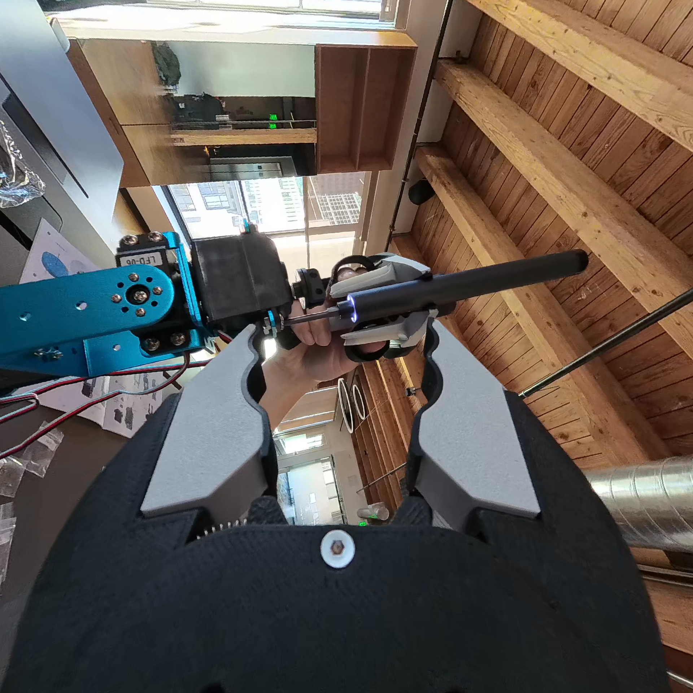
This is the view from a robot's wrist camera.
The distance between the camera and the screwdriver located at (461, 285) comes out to 7 inches.
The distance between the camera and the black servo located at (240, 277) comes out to 5 inches.
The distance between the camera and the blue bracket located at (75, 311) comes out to 4 inches.
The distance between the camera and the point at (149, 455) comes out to 3 inches.
